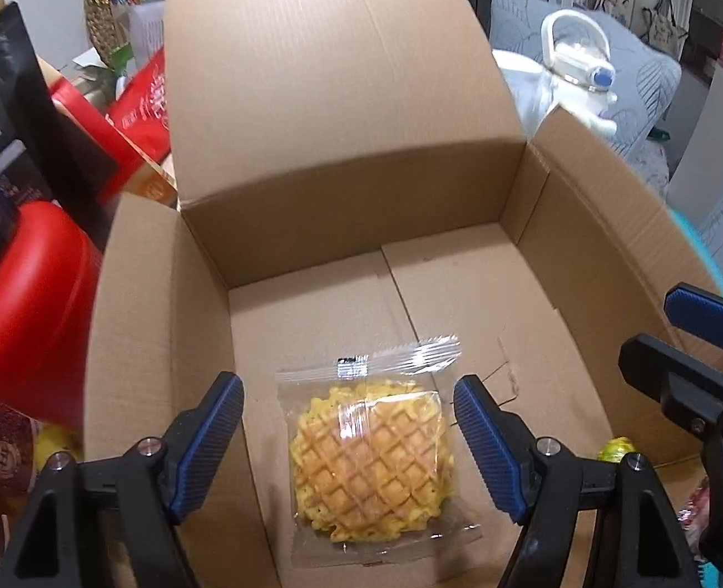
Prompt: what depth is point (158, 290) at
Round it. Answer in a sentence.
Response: In camera coordinates, point (158, 290) has a depth of 5 in.

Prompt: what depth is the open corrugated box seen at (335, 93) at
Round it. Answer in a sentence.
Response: In camera coordinates, the open corrugated box seen at (335, 93) has a depth of 7 in.

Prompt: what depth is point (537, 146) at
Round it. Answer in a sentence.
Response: In camera coordinates, point (537, 146) has a depth of 8 in.

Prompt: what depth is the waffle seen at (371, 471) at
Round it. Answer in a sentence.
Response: In camera coordinates, the waffle seen at (371, 471) has a depth of 6 in.

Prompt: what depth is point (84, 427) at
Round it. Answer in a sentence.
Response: In camera coordinates, point (84, 427) has a depth of 3 in.

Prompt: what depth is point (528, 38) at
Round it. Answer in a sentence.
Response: In camera coordinates, point (528, 38) has a depth of 18 in.

